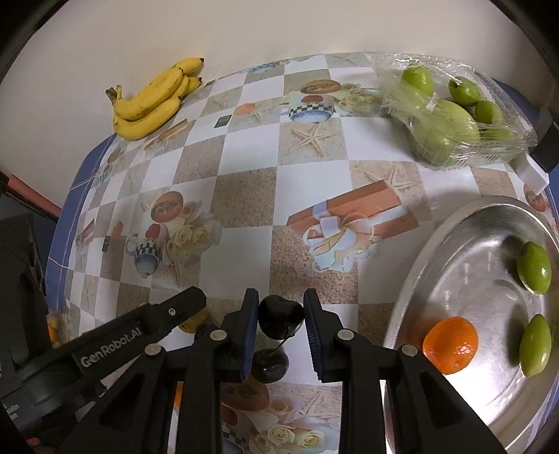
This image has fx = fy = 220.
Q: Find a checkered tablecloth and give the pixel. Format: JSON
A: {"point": [244, 195]}
